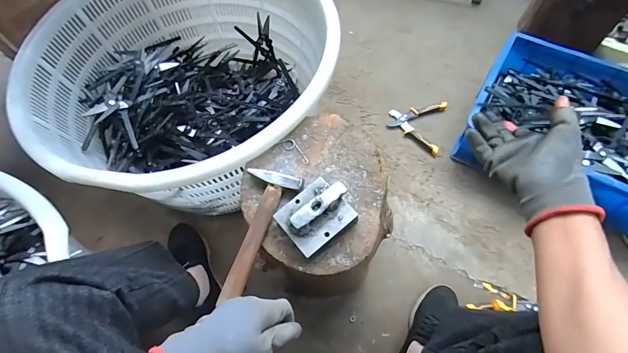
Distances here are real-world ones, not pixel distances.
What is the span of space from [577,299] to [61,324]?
0.465 metres

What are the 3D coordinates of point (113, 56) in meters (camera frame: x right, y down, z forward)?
(-0.523, -0.312, 0.882)

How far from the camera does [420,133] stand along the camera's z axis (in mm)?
922

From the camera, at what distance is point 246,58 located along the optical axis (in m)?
1.023

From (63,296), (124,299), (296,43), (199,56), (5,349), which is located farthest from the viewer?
(199,56)

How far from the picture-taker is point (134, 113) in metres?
0.792

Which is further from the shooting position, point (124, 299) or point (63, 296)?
point (124, 299)

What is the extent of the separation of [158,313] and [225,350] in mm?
213

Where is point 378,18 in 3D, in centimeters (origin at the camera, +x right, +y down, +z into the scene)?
(22.2, -54.1, 115.5)

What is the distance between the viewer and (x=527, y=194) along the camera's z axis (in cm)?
33.1

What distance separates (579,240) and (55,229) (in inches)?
25.98

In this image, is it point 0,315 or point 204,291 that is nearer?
point 0,315

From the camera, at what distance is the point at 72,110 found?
2.543ft

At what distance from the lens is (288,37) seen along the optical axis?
91.5 cm

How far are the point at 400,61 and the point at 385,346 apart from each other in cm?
81.4

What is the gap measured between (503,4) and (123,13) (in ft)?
3.787

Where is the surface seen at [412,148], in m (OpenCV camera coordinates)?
(0.264, -0.075, 0.911)

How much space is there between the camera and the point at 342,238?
496mm

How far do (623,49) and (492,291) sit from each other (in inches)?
35.12

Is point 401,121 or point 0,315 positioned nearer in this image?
point 0,315

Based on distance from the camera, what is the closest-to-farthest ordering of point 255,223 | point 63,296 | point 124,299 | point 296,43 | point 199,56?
point 63,296
point 124,299
point 255,223
point 296,43
point 199,56

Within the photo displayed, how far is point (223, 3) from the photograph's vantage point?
3.033 feet

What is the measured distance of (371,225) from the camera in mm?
501
